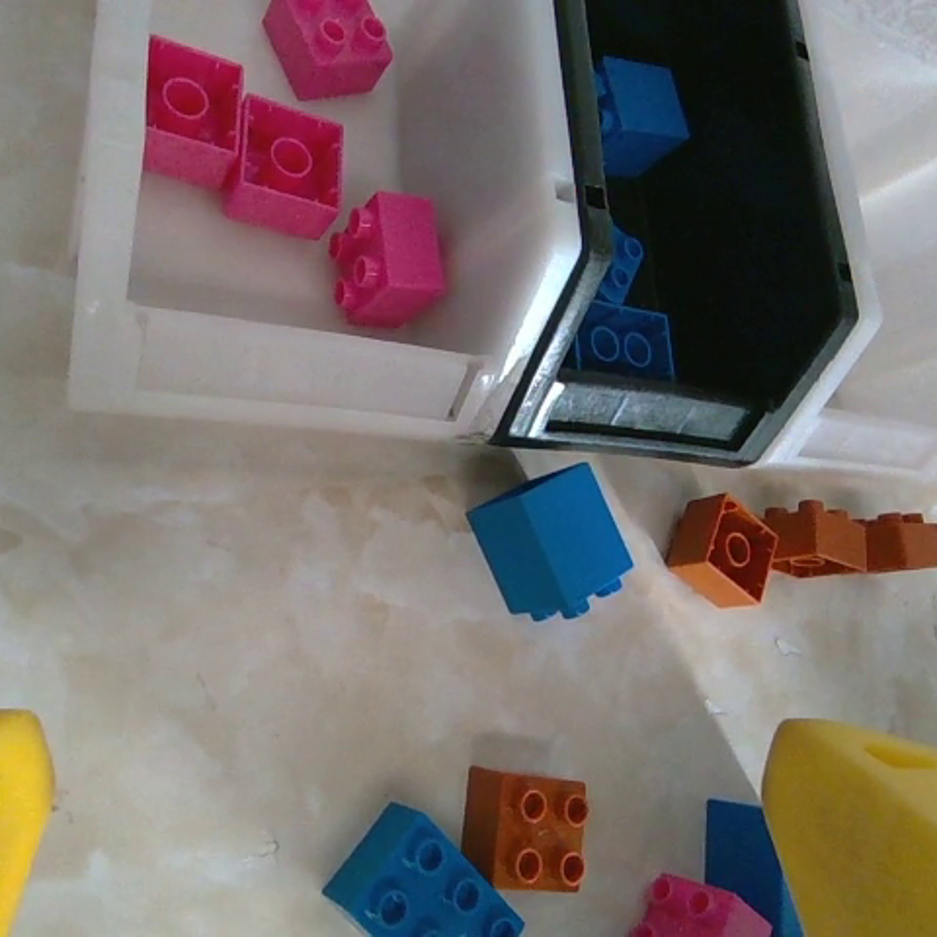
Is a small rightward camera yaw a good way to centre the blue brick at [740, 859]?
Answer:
Yes
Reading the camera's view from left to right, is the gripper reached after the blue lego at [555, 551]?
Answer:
No
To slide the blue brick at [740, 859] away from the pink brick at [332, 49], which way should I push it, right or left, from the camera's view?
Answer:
Right
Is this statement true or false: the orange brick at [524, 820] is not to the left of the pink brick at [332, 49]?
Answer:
True
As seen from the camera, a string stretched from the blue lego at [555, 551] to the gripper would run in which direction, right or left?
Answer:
Left
